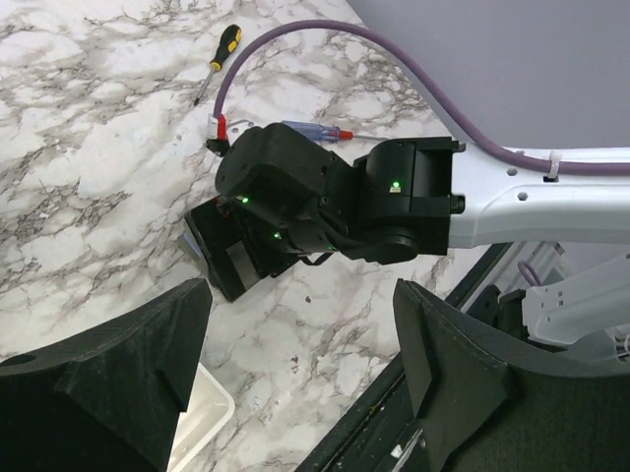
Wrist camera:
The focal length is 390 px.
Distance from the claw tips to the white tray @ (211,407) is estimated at 0.31m.
